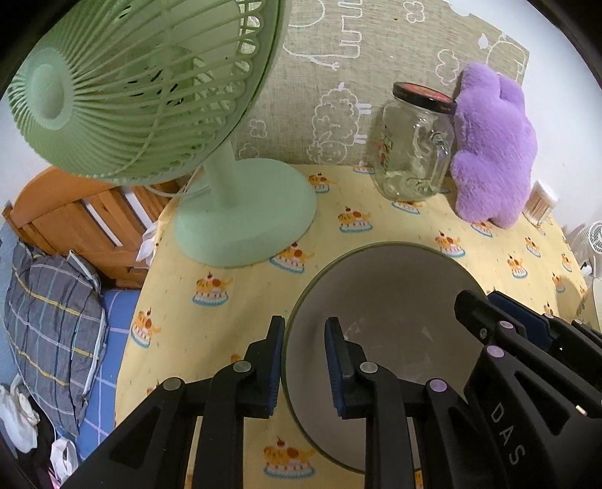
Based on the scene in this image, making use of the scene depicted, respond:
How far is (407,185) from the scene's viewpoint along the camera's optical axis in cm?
23.7

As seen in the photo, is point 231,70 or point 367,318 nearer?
point 231,70

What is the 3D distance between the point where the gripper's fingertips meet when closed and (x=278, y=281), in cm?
8.2

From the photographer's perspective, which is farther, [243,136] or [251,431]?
[243,136]

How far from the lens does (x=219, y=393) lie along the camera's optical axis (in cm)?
6.2

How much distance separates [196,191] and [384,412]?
0.282 metres

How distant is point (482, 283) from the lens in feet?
0.643

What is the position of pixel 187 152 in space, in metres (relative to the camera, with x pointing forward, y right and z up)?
(0.106, -0.064, 0.061)

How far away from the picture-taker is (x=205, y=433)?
45mm

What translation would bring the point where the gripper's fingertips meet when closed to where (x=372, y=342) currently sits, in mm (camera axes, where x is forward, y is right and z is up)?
(9, 45, -17)

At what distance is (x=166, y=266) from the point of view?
0.717 ft

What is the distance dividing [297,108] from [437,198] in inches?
8.72

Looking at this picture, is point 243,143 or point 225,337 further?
point 243,143

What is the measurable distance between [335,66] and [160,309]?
1.083ft

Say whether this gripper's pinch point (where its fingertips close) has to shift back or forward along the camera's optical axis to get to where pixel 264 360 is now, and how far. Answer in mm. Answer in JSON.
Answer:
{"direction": "back", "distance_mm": 46}

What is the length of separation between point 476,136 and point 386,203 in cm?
14.9

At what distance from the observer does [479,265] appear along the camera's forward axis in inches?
8.20

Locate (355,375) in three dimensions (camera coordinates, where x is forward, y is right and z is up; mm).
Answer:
(74, 19, -40)

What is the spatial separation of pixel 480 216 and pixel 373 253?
22.1cm

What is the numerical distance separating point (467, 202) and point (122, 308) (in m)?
0.800

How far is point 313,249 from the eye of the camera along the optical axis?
22.5 centimetres

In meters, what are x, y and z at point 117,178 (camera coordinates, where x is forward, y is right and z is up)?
(0.104, -0.118, 0.053)

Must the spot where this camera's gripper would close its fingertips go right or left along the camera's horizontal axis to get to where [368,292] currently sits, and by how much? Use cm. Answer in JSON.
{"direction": "right", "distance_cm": 3.9}

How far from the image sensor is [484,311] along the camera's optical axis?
0.281ft

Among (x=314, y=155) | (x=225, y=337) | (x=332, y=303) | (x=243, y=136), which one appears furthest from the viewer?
(x=314, y=155)

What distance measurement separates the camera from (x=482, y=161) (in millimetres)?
192

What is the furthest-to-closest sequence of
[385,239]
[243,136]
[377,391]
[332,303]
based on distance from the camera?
[243,136] > [385,239] > [332,303] > [377,391]
